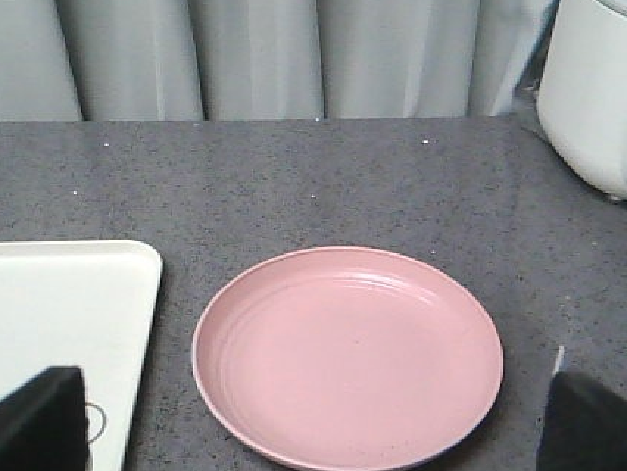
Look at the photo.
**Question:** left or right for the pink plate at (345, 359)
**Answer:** Right.

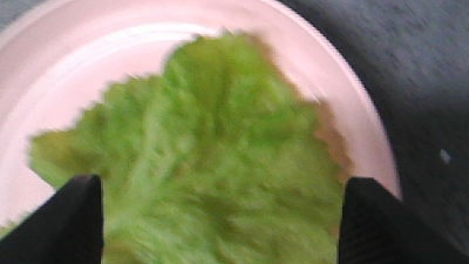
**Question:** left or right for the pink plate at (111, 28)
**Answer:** Left.

